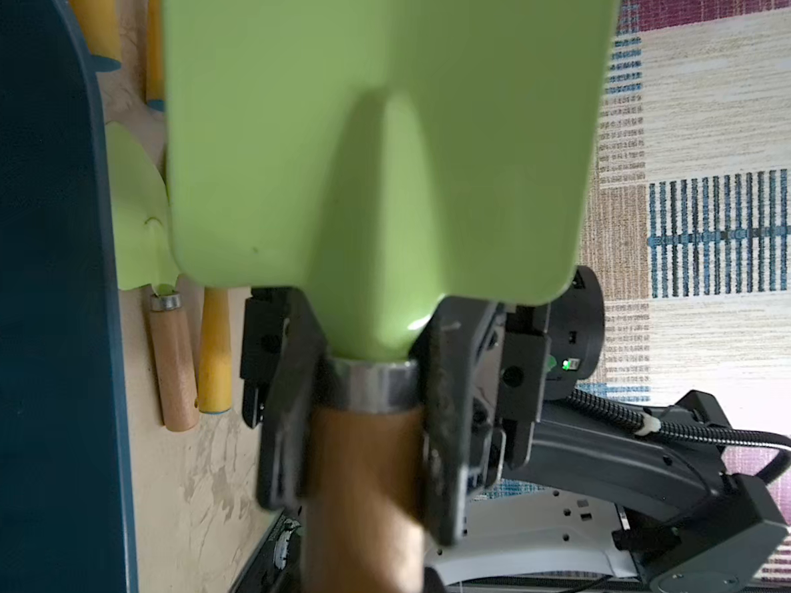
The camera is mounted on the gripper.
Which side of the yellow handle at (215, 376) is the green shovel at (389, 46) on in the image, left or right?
right
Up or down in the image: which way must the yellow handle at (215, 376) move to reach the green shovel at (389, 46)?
up
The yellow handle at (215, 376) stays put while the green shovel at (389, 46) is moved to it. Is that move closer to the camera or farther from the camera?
farther
